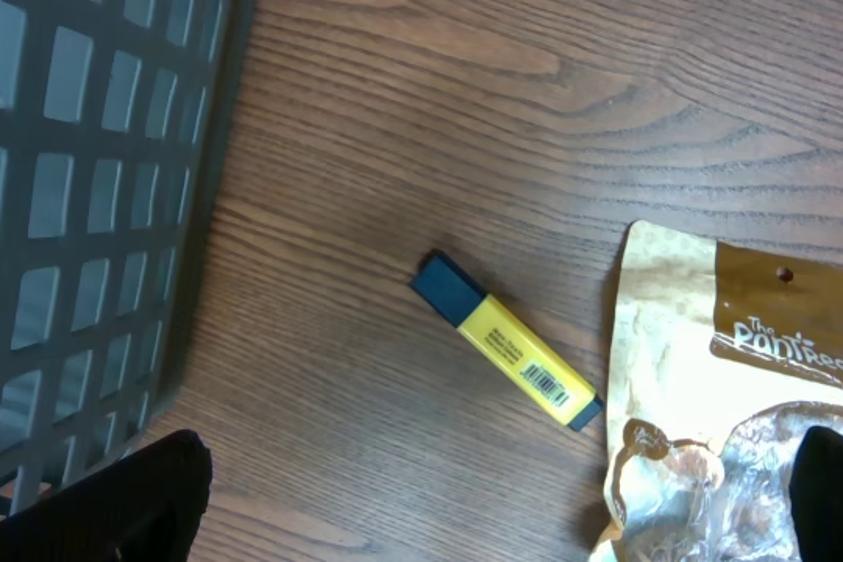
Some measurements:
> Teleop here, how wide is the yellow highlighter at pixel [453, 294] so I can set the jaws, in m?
about 0.024 m
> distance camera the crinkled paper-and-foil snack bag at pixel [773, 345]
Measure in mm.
about 224 mm
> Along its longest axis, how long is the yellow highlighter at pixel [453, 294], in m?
about 0.114 m
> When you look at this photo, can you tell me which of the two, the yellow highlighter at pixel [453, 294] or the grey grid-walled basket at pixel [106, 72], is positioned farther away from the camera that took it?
the yellow highlighter
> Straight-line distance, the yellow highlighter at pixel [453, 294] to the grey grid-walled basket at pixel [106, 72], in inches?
about 6.2 in
